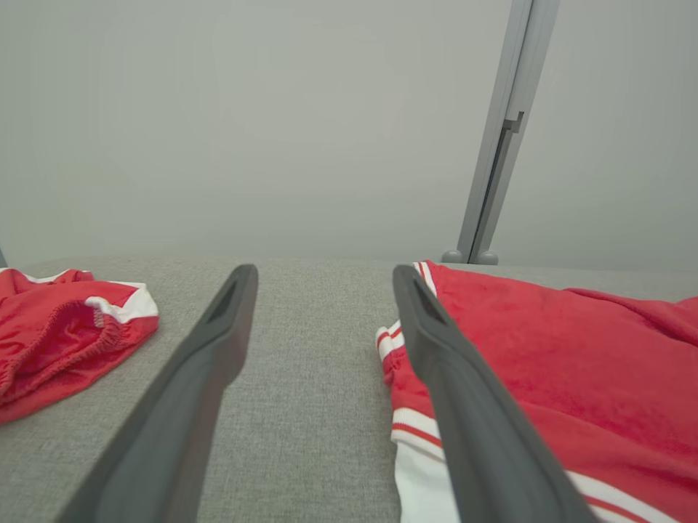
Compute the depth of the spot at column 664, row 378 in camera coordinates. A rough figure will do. approx. 22cm
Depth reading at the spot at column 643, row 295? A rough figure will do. approx. 36cm
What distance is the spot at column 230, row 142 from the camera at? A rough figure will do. approx. 60cm
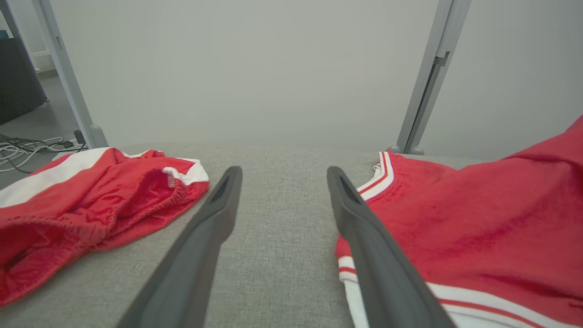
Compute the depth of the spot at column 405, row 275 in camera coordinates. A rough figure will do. approx. 6cm
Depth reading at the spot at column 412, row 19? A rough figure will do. approx. 49cm
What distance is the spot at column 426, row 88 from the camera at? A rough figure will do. approx. 58cm
